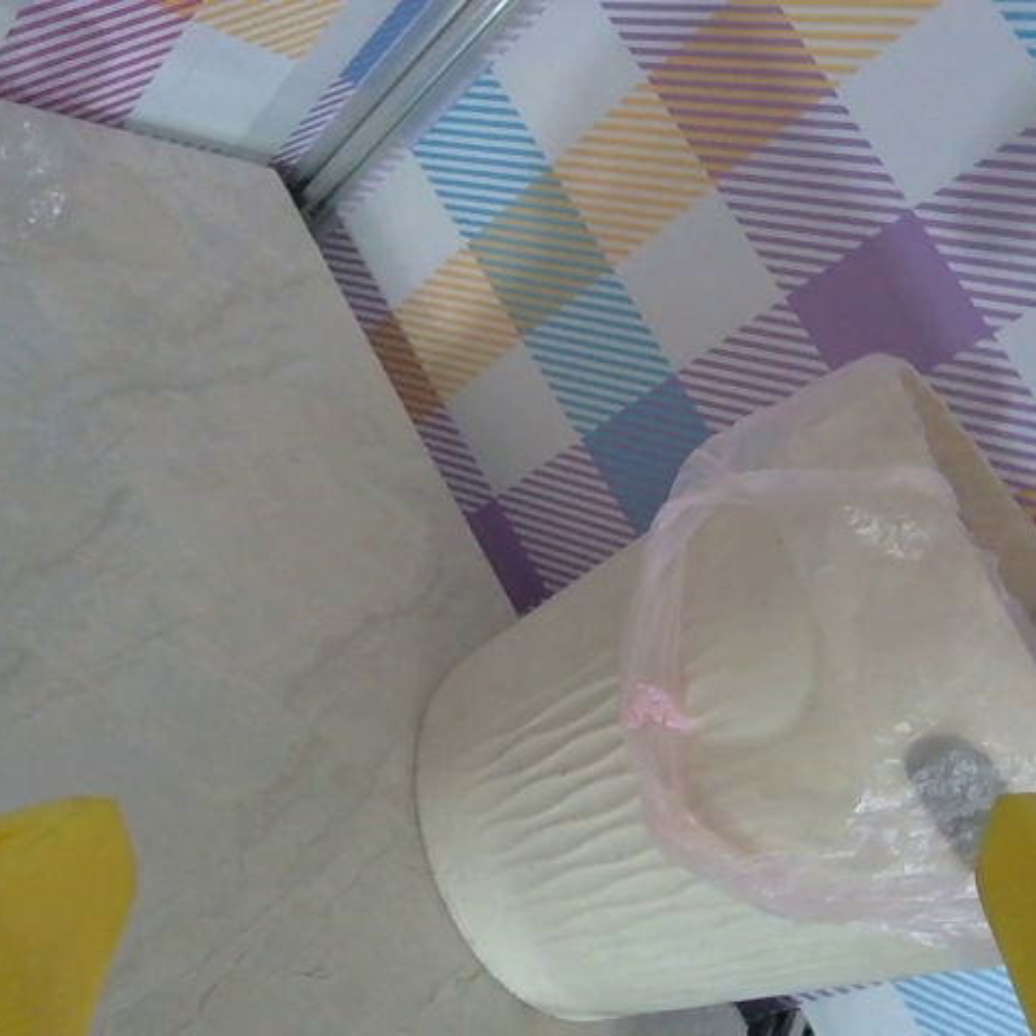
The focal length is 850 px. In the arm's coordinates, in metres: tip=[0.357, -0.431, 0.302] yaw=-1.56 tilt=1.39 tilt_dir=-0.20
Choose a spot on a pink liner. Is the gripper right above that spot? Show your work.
Pink liner: pixel (678, 711)
Going straight down, the gripper lands: left of the picture
Error right in the picture ≈ 0.167 m
Error up in the picture ≈ 0.146 m
Picture right, in the arm's axes = (cos(yaw), sin(yaw)) = (cos(-1.56), sin(-1.56)) = (0.011, -1.000)
Picture up, in the arm's axes = (-sin(yaw), cos(yaw)) = (1.000, 0.011)
Move = error right · picture right + error up · picture up = 0.167 · (0.011, -1.000) + 0.146 · (1.000, 0.011) = (0.148, -0.165) m
Target = tip + move = (0.357, -0.431) + (0.148, -0.165) = (0.505, -0.596) m
Distance to move = √(0.148² + (-0.165)²) = 0.222 m
Lined up (within 0.02 m)? 0.222 ≥ 0.02, so no
